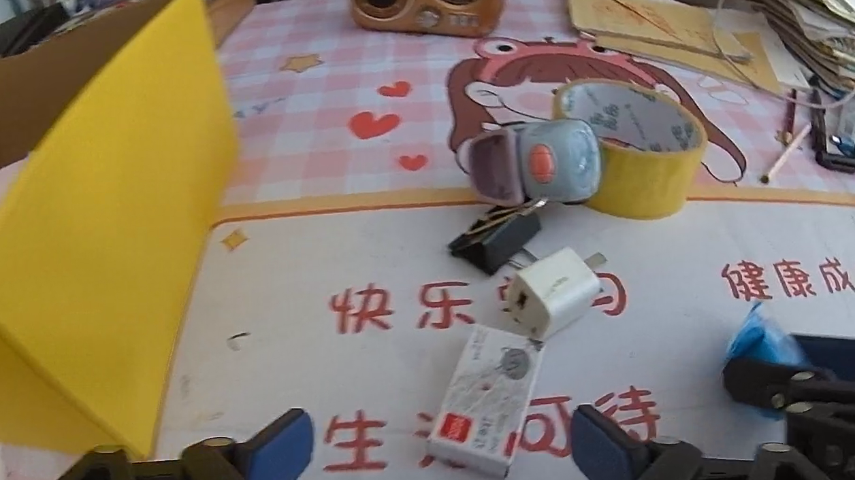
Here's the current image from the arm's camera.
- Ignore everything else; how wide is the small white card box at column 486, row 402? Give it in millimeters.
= 30
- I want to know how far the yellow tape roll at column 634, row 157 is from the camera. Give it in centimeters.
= 23.2
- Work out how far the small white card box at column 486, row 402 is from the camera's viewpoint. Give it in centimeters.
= 17.9
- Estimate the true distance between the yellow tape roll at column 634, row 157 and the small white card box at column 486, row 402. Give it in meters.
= 0.142
